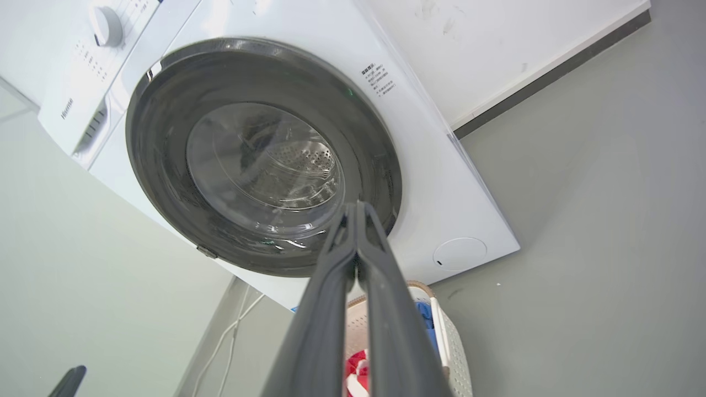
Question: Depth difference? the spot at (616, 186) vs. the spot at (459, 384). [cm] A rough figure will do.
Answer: 13

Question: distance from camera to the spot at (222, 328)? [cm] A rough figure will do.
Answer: 131

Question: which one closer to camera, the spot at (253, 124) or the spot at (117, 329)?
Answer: spot at (253, 124)

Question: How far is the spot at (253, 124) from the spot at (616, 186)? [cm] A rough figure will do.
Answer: 74

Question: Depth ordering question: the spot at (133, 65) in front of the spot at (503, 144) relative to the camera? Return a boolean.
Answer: true

